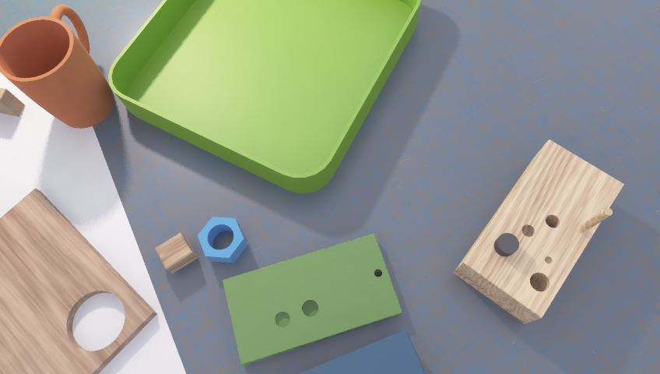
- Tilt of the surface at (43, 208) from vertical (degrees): 90°
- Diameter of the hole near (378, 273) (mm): 7 millimetres
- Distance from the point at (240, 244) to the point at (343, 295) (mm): 107 millimetres
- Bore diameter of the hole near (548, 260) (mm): 6 millimetres
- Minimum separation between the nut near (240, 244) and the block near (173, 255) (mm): 10 millimetres
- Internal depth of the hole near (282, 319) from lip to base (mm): 4 millimetres
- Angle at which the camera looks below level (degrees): 68°
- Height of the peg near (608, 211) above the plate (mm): 48 millimetres
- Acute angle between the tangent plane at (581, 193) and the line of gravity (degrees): 90°
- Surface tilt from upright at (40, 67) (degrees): 3°
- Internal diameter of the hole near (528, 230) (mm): 11 millimetres
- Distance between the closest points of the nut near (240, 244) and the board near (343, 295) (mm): 16 millimetres
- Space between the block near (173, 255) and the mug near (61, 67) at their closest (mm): 168 millimetres
